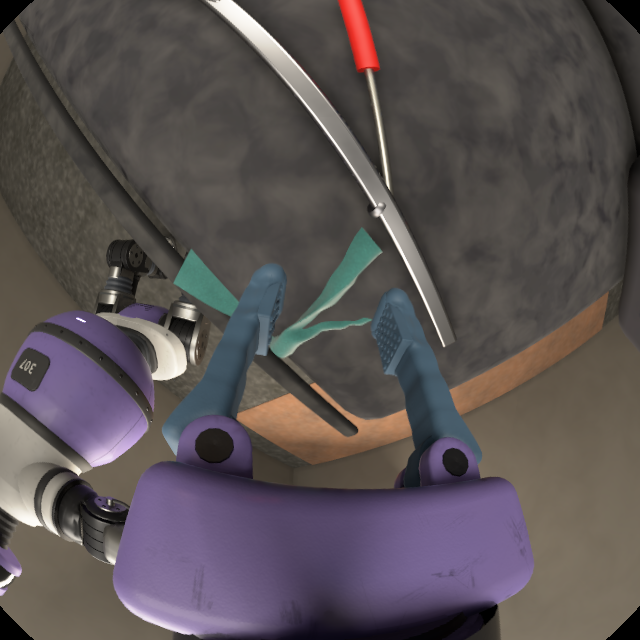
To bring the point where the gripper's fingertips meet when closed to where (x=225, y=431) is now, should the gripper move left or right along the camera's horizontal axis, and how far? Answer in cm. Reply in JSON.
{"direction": "left", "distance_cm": 2.8}

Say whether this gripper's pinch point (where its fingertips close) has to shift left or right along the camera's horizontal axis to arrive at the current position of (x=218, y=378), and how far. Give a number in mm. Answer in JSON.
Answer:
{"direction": "left", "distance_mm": 36}

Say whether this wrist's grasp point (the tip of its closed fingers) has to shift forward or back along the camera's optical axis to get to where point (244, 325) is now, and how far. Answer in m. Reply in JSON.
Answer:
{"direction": "back", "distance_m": 0.044}

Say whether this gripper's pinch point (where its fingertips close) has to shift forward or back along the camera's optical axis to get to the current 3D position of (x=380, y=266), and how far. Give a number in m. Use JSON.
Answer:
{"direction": "forward", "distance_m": 0.101}

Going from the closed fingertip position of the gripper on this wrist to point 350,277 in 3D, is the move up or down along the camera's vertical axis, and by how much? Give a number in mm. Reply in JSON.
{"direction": "up", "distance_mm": 29}

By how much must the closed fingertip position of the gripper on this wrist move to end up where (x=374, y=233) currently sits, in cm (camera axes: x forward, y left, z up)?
(8.2, -4.2, 6.7)

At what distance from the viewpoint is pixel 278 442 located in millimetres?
2112

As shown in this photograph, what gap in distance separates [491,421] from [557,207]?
2098mm

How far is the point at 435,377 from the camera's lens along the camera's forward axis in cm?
9.0

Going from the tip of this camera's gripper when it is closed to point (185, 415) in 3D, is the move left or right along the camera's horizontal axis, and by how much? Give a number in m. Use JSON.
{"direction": "left", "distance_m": 0.041}

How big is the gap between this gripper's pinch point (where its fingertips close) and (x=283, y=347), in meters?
0.17

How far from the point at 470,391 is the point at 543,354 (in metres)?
0.70

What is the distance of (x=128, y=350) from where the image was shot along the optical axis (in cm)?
45.3

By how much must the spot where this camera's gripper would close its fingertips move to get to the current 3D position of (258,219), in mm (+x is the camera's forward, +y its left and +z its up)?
(75, 60, 78)

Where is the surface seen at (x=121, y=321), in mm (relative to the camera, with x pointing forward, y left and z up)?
(611, 590, -4)

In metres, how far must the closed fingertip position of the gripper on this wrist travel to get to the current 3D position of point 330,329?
0.14

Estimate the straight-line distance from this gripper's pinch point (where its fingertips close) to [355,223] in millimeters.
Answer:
110

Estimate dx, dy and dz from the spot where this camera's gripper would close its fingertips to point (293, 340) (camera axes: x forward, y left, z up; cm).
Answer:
(14.7, 3.5, -3.2)

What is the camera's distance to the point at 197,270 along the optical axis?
24.7 cm

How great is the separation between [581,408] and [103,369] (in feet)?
8.57
